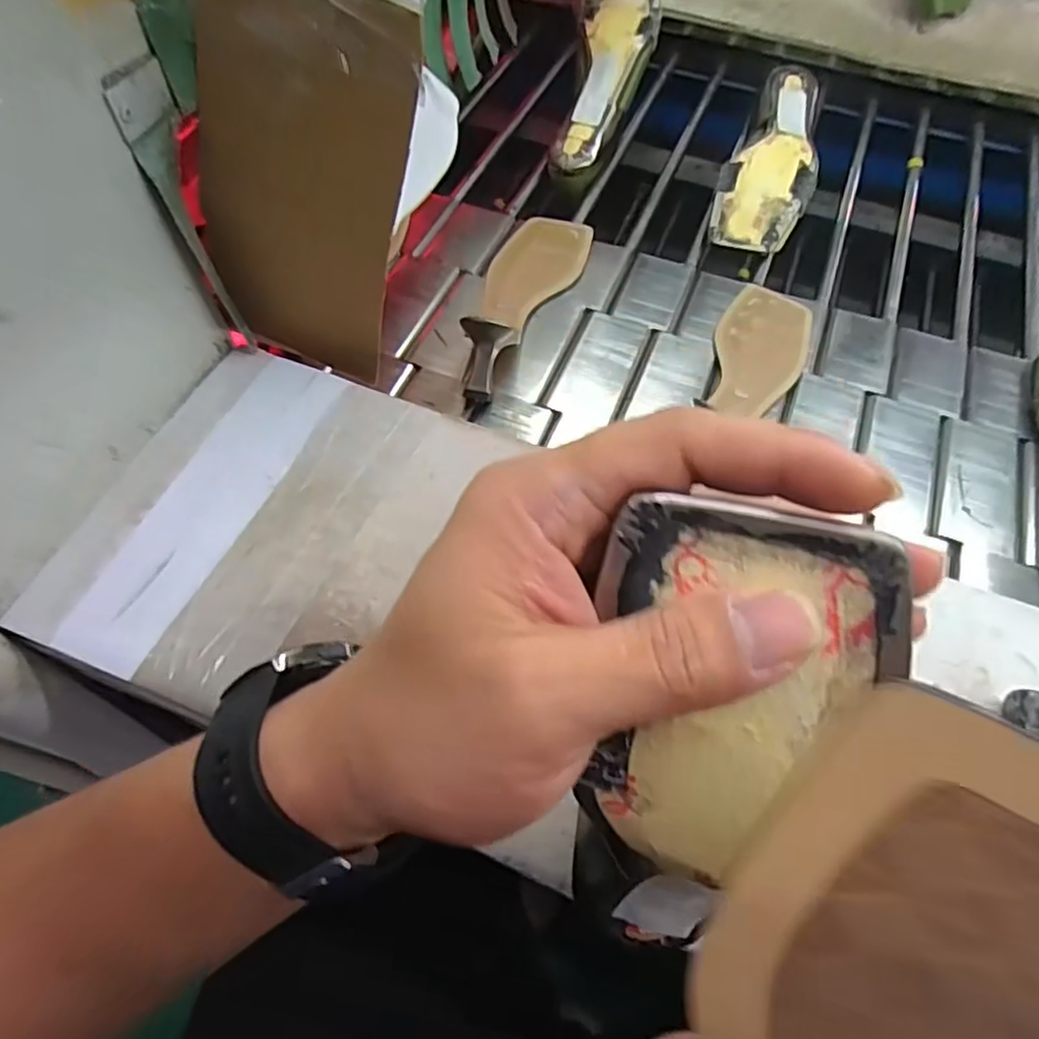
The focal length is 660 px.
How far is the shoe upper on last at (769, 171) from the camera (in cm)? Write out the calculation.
Edge pixels: (809, 71), (727, 248)
Real span ~ 20.0 cm
Span in the image = sqrt((809 - 727)**2 + (248 - 71)**2) = 195 px
Distance from the camera = focal length * real span / span in the image = 660 * 20.0 / 195 = 67.7 cm
